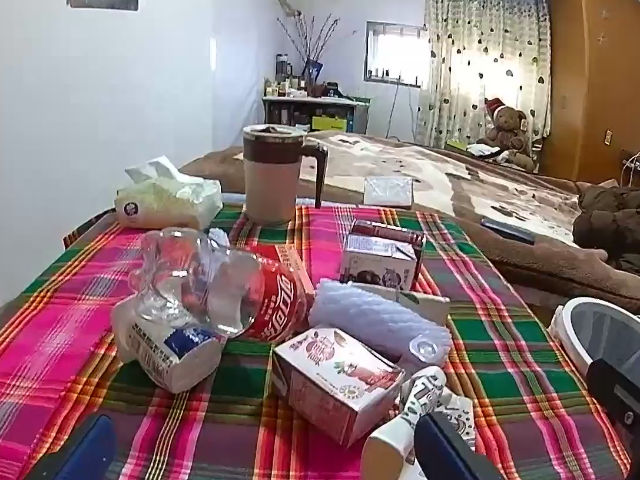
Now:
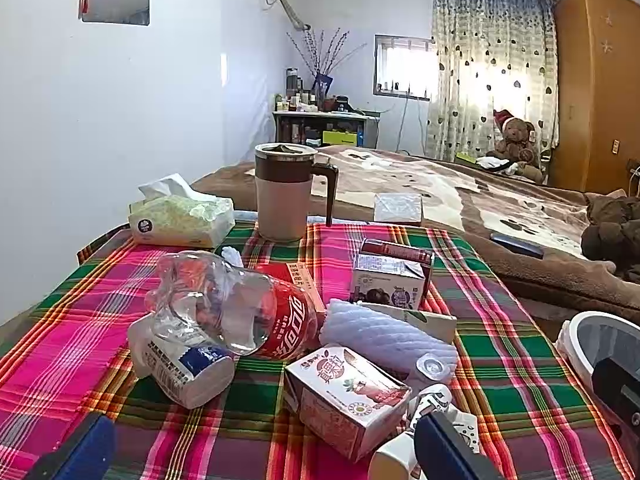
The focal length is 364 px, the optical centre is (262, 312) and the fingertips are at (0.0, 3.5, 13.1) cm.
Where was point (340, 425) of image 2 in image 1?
[331, 409]
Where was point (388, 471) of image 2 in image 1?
[382, 457]
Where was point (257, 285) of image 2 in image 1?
[244, 264]
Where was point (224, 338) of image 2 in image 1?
[210, 320]
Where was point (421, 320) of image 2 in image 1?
[413, 302]
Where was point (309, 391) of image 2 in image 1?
[298, 374]
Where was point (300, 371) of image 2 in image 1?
[289, 353]
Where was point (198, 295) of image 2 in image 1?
[183, 274]
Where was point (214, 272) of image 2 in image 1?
[200, 252]
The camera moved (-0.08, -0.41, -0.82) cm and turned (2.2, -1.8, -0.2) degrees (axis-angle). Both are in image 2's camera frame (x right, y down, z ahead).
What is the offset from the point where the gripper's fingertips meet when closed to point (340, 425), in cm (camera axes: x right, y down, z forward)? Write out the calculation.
Same point in image 1: (331, 409)
Lens distortion: small
With the camera's turn undone = (331, 409) rotated by (-2.2, 1.8, 0.2) degrees = (343, 425)
Parallax in x = 343 − 340 = 3 px, too small to triangulate
Depth by eye ≈ 20.4 cm
Right of the camera ≈ 4.6 cm
Down from the camera ≈ 6.6 cm
From the fingertips = (right, down, depth) − fingertips = (4.6, 6.6, 20.4) − (0.0, 3.5, 13.1) = (4.6, 3.1, 7.3) cm
Between the fingers? no
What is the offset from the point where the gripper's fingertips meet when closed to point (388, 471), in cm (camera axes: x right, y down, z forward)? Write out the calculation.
Same point in image 1: (382, 457)
Lens distortion: too large to triangulate
Depth by eye ≈ 15.9 cm
Right of the camera ≈ 6.2 cm
Down from the camera ≈ 7.8 cm
From the fingertips = (right, down, depth) − fingertips = (6.2, 7.8, 15.9) − (0.0, 3.5, 13.1) = (6.2, 4.3, 2.8) cm
Between the fingers? no
